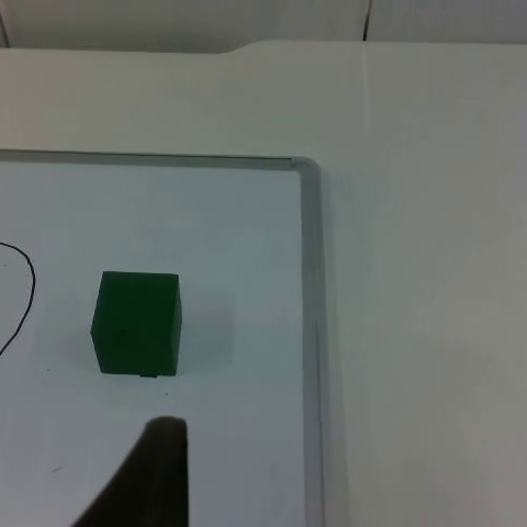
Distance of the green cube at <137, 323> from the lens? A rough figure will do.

Approximately 40 cm.

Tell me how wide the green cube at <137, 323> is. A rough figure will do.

Approximately 6 cm.

